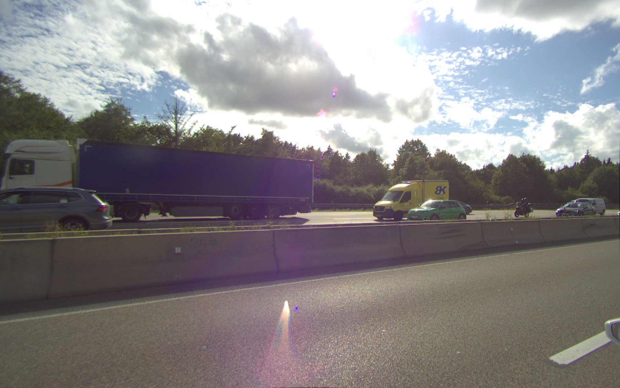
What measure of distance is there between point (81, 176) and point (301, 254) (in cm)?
1461

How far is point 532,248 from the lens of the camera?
9.50 m

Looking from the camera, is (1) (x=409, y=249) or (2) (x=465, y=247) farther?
(2) (x=465, y=247)

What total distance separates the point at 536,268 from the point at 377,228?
3.41m

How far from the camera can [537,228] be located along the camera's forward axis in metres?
11.8

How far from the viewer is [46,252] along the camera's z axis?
15.1ft

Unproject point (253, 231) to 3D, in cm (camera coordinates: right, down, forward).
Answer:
(-116, 66, 623)

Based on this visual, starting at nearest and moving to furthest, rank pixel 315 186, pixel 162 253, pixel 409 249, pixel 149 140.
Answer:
pixel 162 253 → pixel 409 249 → pixel 315 186 → pixel 149 140

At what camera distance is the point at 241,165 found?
20.0m

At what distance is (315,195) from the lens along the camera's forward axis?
22782 millimetres

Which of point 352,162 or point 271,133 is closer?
point 271,133

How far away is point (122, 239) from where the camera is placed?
509cm

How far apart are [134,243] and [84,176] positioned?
13.7 meters

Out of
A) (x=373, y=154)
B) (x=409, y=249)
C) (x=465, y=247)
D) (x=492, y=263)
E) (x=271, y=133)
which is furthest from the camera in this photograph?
(x=373, y=154)

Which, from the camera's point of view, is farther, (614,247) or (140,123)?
(140,123)

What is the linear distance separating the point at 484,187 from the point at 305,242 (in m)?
57.9

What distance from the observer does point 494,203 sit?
49575mm

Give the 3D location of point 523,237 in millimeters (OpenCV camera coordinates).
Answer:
(7292, 1375, 10955)

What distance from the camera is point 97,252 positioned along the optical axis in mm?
4929

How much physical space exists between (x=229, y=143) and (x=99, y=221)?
43.6 metres

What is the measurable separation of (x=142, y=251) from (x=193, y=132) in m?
55.1

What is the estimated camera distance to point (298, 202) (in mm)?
22743

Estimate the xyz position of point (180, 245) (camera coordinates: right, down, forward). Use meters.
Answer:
(-2.30, 0.83, 5.56)
